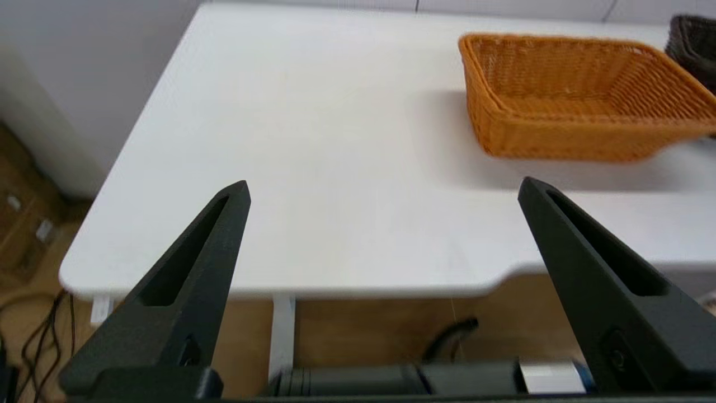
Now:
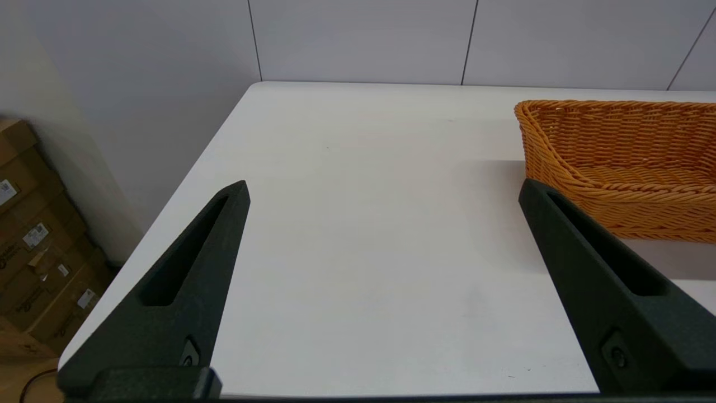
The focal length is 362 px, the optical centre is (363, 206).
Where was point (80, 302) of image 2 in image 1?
[39, 234]
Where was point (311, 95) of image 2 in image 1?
[263, 19]
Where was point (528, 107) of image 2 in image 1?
[470, 41]
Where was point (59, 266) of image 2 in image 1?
[9, 199]
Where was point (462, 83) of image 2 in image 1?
[416, 8]
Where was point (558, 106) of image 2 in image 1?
[498, 40]
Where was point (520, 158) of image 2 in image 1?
[461, 88]
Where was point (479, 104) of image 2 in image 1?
[430, 32]
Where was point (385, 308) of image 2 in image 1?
[339, 220]
